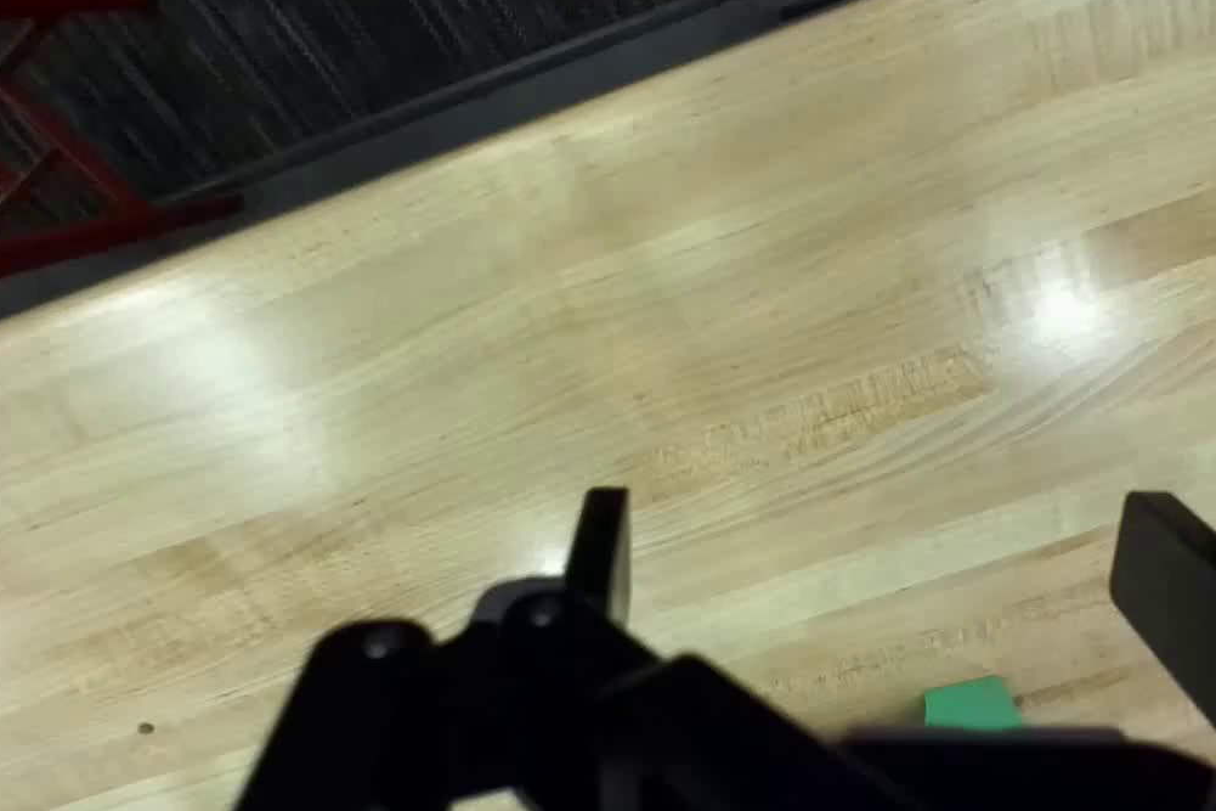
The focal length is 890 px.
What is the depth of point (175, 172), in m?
1.197
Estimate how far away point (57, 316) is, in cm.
32.8
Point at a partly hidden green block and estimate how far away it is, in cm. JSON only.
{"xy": [971, 705], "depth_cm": 40.3}
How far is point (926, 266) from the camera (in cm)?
33.8
